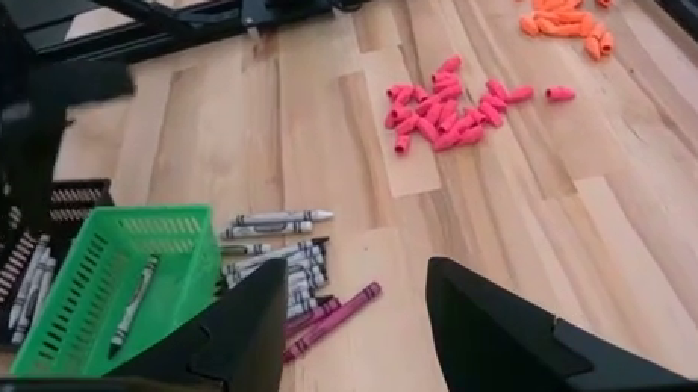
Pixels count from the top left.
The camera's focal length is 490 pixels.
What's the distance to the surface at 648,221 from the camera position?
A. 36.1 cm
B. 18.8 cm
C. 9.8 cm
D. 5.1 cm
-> A
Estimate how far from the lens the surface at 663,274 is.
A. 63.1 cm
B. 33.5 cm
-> B
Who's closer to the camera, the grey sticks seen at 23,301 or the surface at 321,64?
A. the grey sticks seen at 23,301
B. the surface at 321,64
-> A
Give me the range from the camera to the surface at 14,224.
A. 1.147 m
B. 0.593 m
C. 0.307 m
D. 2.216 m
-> C
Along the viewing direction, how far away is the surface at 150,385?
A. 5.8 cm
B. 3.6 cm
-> B
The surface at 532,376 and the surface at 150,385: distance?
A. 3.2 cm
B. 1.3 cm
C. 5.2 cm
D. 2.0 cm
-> C
